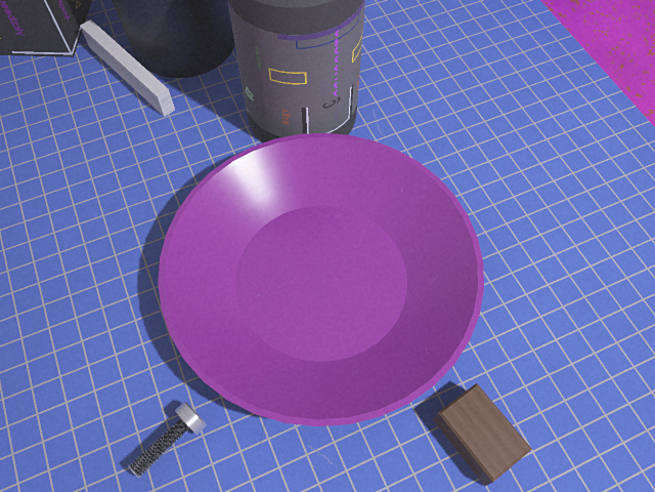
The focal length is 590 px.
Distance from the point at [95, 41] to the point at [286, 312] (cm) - 22 cm
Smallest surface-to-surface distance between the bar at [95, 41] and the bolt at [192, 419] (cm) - 18 cm
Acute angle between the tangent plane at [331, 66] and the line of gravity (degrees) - 0°
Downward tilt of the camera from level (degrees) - 62°
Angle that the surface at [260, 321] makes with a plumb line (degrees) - 90°
